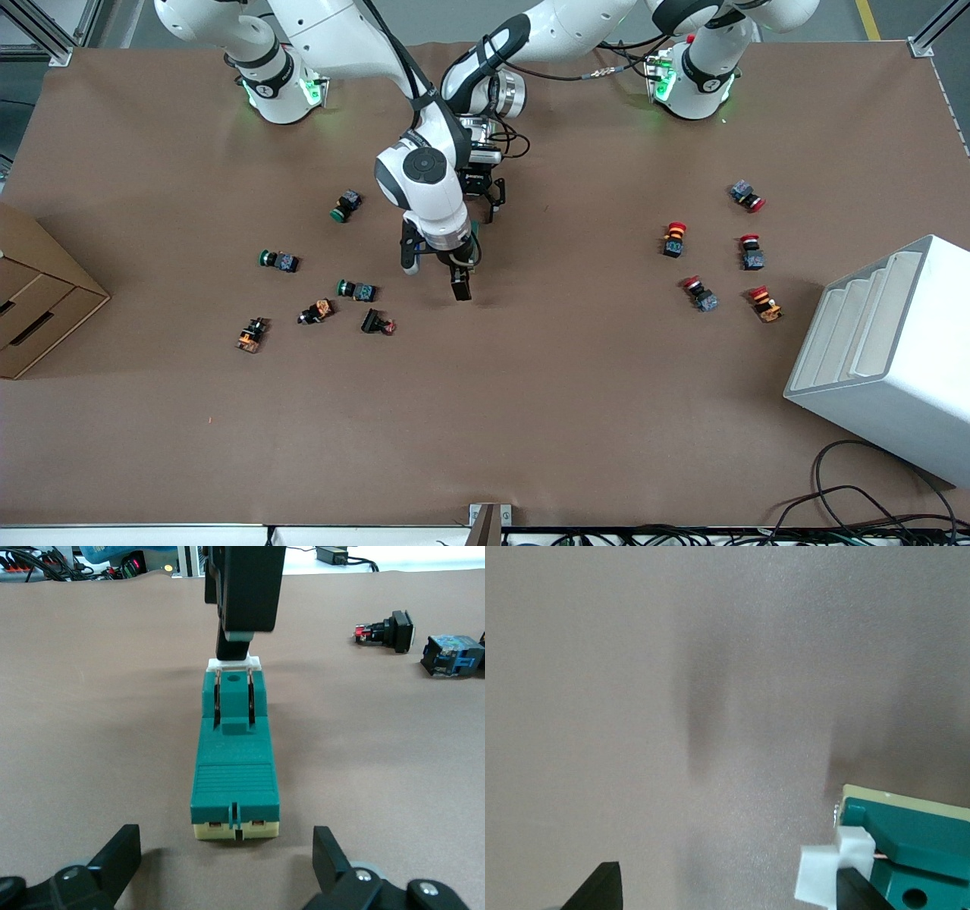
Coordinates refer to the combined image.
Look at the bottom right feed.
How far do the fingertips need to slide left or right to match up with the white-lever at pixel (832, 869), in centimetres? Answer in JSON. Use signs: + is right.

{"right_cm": 4.0}

